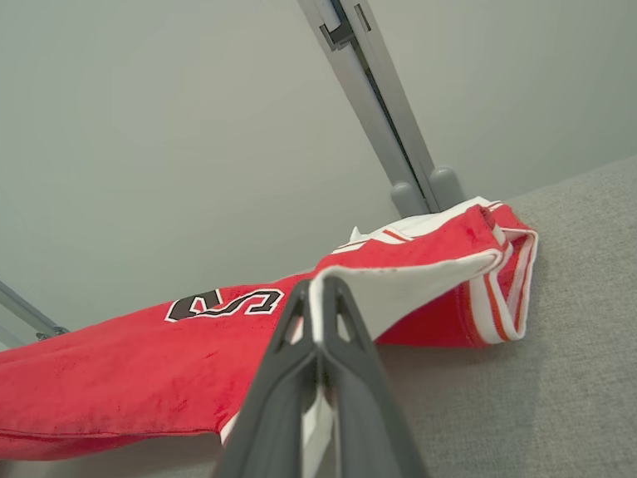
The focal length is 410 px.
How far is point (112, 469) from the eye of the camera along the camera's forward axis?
29.8cm

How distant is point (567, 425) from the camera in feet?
0.58

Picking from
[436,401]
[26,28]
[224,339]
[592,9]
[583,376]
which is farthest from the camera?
[26,28]

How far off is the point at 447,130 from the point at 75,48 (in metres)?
0.57

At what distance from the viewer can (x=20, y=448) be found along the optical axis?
22.7 cm

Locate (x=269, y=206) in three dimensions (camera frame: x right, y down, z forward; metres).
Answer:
(-0.089, -0.058, 0.744)

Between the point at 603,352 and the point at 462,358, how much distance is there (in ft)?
0.22

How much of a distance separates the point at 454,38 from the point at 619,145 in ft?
0.93

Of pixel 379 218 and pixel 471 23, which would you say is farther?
pixel 379 218

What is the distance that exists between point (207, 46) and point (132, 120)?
18.8 centimetres

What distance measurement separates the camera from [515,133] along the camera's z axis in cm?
60.2

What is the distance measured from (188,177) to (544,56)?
569 mm

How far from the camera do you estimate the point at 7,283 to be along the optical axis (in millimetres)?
975

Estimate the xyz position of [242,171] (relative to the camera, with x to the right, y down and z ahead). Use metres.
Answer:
(-0.130, -0.115, 0.707)

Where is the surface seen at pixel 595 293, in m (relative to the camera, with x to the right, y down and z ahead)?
(0.148, 0.029, 0.220)

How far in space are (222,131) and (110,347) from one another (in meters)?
0.48

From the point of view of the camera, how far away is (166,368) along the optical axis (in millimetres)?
243

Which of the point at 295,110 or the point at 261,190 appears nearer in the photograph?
the point at 295,110

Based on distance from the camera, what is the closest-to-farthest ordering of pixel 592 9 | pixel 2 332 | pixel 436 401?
pixel 436 401, pixel 592 9, pixel 2 332

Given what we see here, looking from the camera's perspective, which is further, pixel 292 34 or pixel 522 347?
pixel 292 34

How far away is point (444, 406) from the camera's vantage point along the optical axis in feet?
0.69

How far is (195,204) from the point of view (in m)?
0.76

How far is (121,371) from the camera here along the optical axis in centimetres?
24.6
